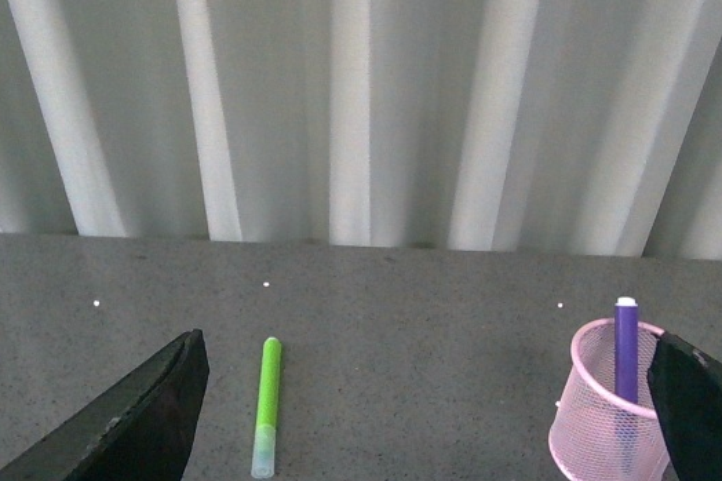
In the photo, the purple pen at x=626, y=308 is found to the right of the gripper.
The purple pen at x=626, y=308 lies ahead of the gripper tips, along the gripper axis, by 23 cm.
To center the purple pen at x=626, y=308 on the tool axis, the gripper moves 17 cm to the right and 16 cm down.
